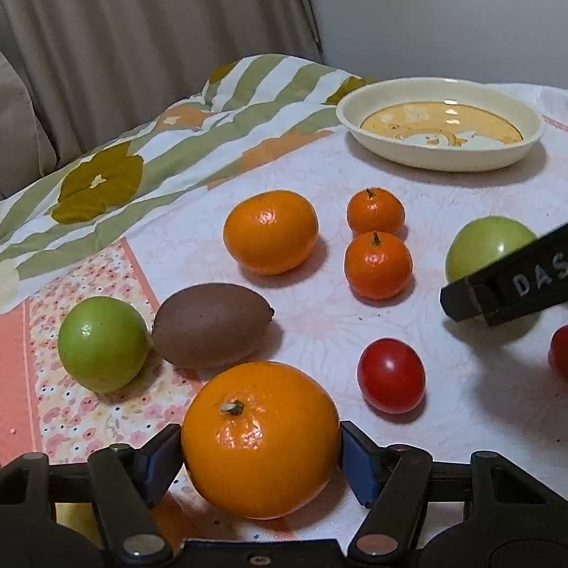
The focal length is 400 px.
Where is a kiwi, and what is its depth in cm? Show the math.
Location: (210, 326)
Edges: (156, 349), (268, 302)
Size in pixels = sqrt((268 - 156)^2 + (349 - 302)^2) = 121 px
True size ≈ 6.3 cm
Depth = focal length * true size / size in pixels = 400 * 6.3 / 121 = 20.8 cm
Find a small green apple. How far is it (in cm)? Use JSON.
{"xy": [101, 343], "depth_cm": 19.7}
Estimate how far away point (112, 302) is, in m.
0.211
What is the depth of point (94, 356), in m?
0.196
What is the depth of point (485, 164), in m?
0.245
